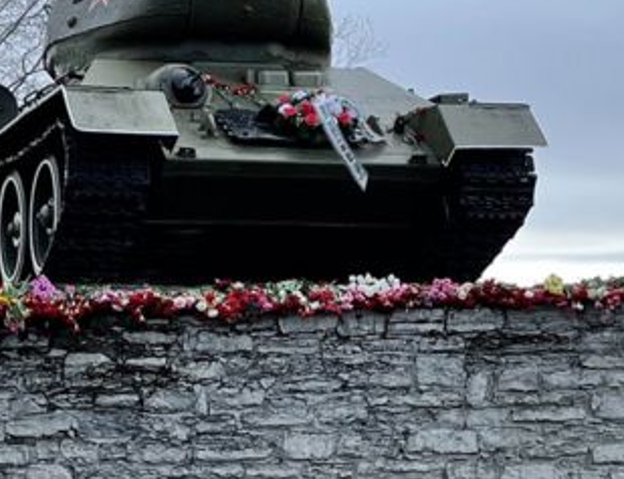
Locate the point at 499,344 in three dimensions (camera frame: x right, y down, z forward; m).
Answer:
(1.00, 0.56, 9.51)

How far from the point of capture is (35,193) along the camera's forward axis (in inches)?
467

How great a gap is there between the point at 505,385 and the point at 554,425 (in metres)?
0.35

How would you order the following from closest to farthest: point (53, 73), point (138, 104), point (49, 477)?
1. point (49, 477)
2. point (138, 104)
3. point (53, 73)

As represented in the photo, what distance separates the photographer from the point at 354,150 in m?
11.7

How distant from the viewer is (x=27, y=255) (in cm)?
1210

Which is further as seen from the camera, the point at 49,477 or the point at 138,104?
the point at 138,104

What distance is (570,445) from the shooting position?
960cm

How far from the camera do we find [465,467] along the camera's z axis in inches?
370

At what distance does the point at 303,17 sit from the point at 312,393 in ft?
15.0

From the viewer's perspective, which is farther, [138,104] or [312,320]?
[138,104]

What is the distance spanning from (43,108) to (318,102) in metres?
1.79

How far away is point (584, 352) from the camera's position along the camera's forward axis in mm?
9655

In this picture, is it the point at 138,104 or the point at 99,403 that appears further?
the point at 138,104

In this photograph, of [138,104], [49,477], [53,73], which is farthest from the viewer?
[53,73]

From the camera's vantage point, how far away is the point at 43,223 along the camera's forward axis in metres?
11.7

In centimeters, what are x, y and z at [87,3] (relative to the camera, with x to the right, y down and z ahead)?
(-170, -179, 1334)

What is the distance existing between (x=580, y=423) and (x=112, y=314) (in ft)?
8.61

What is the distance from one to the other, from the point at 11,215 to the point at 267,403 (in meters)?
4.30

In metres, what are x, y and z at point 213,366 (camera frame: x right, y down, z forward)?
(-0.50, 0.64, 9.00)

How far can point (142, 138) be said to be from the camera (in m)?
10.8

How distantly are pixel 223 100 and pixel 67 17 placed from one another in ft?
7.40

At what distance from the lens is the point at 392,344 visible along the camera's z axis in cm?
932
